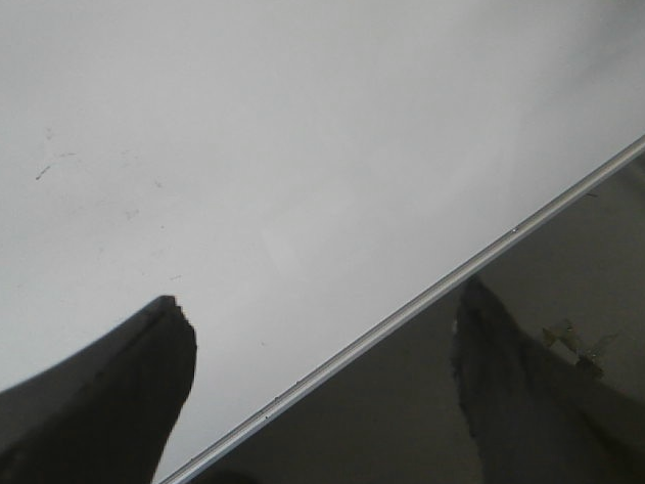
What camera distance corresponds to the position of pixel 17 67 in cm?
26.4

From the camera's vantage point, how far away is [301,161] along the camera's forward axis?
352mm

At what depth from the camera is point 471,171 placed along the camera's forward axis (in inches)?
16.41

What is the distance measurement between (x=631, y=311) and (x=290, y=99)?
3.342 feet

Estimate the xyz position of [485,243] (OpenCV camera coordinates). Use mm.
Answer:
(149, 1, 462)

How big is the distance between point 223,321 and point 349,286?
0.107 metres

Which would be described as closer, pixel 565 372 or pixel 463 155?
pixel 565 372

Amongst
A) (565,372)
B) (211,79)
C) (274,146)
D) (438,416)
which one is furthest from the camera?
(438,416)

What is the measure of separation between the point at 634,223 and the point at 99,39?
3.899 feet

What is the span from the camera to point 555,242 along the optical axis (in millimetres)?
1144

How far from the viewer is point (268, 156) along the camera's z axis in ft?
1.118

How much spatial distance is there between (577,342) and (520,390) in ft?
3.623

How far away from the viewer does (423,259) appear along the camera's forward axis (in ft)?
1.447

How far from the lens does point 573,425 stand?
74mm

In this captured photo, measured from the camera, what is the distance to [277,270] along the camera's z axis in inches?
15.20

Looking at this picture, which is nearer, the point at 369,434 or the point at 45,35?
the point at 45,35

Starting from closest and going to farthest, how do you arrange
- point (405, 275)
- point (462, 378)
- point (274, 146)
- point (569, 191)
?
point (462, 378) < point (274, 146) < point (405, 275) < point (569, 191)

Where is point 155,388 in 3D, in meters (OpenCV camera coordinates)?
(-0.033, 0.029, 0.100)

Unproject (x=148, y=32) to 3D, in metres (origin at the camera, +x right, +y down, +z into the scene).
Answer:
(-0.098, -0.118, 0.280)

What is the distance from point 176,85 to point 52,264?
136mm

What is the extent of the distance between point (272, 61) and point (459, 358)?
0.249m

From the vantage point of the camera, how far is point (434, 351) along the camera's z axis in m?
1.102

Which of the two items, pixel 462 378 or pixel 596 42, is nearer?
pixel 462 378
